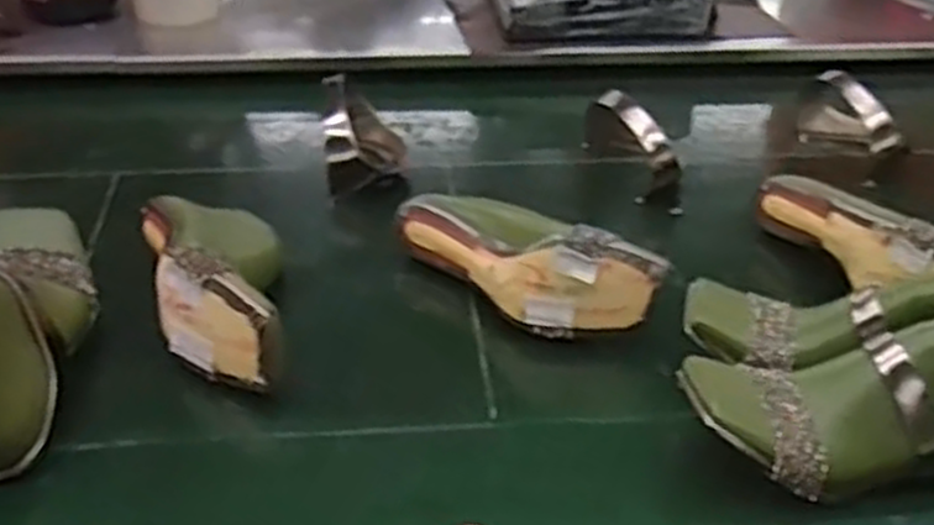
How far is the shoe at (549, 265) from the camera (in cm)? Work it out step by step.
Edge pixels: (397, 211), (661, 284)
Physical span parallel to the image plane ≈ 21.3 cm
Span in the image = √((661 − 397)² + (284 − 211)²) = 274 px
Focal length ≈ 980 px
Depth = focal length × physical span / span in the image = 980 × 21.3 / 274 = 76.2 cm
